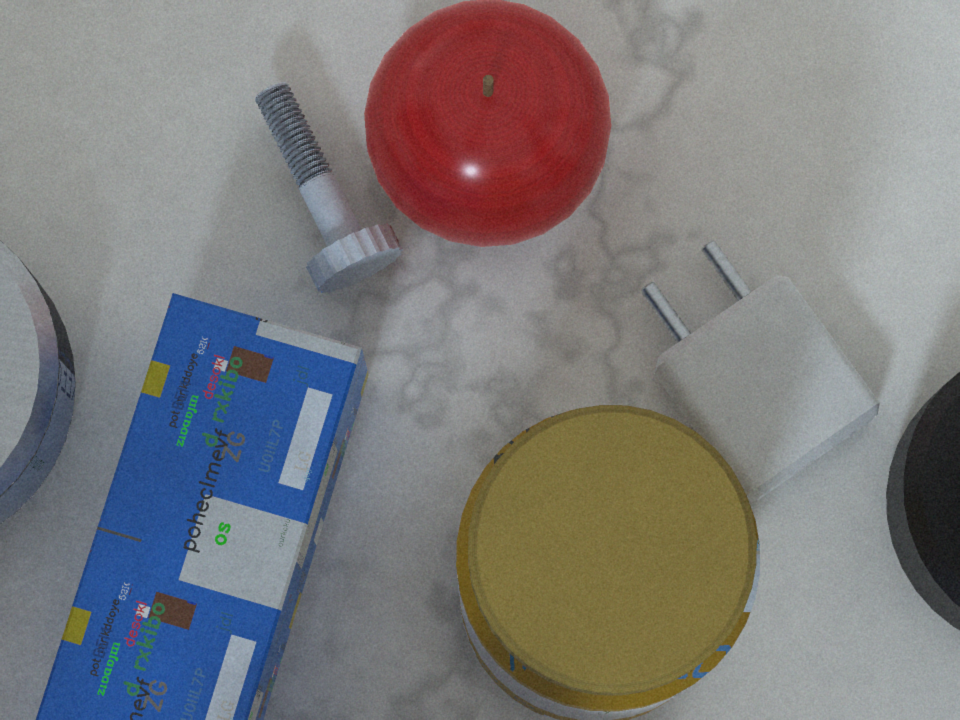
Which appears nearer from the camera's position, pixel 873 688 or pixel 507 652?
pixel 507 652

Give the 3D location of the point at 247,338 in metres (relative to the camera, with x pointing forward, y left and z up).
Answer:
(0.622, 0.056, 0.005)

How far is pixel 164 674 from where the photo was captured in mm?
608

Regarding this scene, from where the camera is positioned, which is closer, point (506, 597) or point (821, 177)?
point (506, 597)

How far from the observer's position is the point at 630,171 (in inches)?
26.42

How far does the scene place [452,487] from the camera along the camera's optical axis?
65.6cm

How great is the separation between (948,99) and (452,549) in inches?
6.90

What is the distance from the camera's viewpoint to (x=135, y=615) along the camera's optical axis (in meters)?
0.611

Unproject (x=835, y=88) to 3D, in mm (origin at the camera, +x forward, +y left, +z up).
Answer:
(675, -93, 71)

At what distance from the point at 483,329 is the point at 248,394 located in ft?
0.240

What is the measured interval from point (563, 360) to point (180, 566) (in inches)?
4.56

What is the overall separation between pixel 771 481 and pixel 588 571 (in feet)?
0.376

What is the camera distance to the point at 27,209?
66.9 cm

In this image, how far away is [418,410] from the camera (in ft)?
2.165

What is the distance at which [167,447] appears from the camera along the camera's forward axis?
618mm

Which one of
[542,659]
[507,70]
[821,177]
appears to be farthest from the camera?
[821,177]

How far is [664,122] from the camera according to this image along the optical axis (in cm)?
67.3

